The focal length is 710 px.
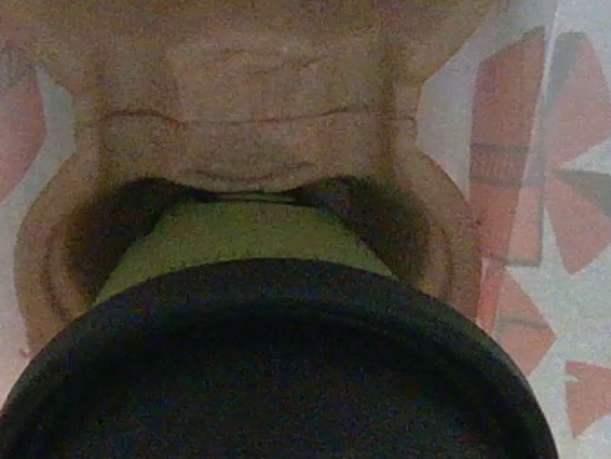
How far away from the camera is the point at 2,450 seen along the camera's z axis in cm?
8.7

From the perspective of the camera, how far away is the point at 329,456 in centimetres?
7.6

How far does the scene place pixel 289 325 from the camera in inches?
3.61

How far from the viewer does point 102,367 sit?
0.089m

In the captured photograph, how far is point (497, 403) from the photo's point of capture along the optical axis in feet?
0.313

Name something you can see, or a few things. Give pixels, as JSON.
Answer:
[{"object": "pulp cup carrier", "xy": [243, 58]}]

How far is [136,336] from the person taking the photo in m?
0.089
